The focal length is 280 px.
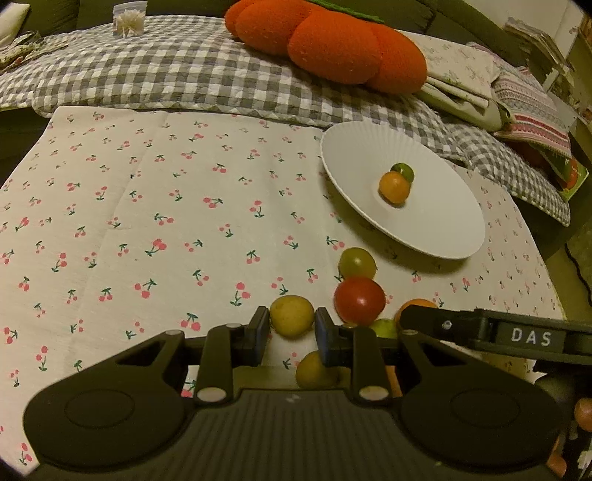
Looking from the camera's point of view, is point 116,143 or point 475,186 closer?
point 116,143

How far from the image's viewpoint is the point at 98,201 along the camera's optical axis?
0.21m

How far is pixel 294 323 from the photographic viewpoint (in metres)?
0.16

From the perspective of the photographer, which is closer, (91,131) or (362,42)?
(91,131)

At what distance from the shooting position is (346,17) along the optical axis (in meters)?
0.29

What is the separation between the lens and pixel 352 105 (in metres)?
0.36

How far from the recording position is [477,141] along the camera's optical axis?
18.10 inches

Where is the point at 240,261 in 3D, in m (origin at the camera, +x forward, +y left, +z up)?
(0.211, 0.040, -0.010)

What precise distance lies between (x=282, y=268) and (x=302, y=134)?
203 millimetres

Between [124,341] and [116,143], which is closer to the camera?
[124,341]

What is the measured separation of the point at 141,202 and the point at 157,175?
3.8 centimetres

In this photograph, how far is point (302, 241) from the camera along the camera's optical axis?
23.4 centimetres

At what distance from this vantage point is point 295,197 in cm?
26.5

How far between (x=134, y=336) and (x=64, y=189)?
6.92 inches

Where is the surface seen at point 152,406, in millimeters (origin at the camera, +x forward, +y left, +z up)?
(51, 33, -37)

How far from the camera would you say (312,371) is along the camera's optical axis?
0.15 metres

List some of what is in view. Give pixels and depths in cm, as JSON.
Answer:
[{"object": "yellow fruit", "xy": [291, 315], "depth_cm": 15.7}, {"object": "white ribbed plate", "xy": [436, 222], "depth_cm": 28.9}, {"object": "grey checked quilt", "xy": [166, 74], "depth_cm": 28.6}, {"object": "orange pumpkin cushion", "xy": [326, 41], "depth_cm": 27.9}, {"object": "orange fruit", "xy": [394, 186], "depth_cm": 27.6}, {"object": "red tomato", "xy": [359, 300], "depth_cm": 18.6}]

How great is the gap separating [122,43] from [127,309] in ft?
1.41
